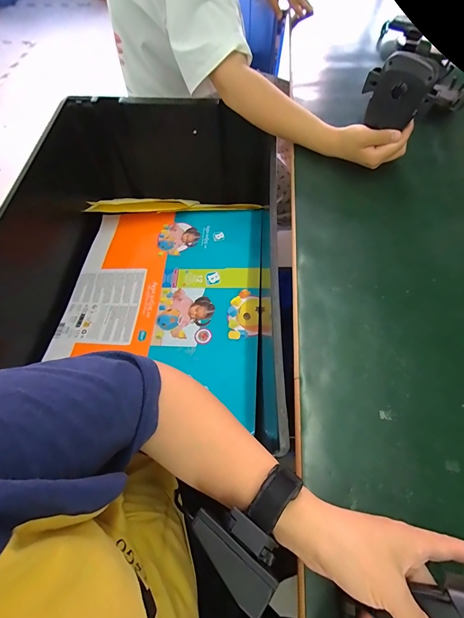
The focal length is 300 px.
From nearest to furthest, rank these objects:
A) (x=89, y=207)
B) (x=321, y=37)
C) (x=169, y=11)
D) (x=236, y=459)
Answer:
(x=236, y=459) < (x=169, y=11) < (x=89, y=207) < (x=321, y=37)

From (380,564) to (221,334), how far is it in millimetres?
395

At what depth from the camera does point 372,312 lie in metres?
0.372

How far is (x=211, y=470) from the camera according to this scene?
25.5 cm

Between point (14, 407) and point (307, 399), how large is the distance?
0.266 m

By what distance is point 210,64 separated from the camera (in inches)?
19.24

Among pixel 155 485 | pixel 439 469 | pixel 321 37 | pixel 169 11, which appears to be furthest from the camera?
pixel 321 37

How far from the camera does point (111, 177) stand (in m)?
0.702

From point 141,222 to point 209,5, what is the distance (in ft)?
1.271

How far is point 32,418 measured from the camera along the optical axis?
6.69 inches

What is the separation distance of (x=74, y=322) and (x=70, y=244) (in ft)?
0.611

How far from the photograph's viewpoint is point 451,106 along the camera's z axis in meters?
0.522

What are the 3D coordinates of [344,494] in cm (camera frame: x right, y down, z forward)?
(10.6, 17.6, 28.4)

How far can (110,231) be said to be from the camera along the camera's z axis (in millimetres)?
691

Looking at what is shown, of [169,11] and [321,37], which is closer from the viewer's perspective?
[169,11]

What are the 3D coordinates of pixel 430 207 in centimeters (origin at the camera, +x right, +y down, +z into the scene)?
(28.3, -14.5, 42.7)

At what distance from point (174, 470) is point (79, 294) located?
0.486 metres

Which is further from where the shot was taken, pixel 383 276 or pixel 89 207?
pixel 89 207

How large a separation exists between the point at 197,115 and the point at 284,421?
1.961ft

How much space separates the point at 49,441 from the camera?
170mm

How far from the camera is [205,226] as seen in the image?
0.662m

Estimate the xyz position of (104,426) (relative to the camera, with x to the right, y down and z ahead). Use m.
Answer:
(-0.092, 0.086, 0.218)

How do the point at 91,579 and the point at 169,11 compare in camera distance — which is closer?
the point at 91,579
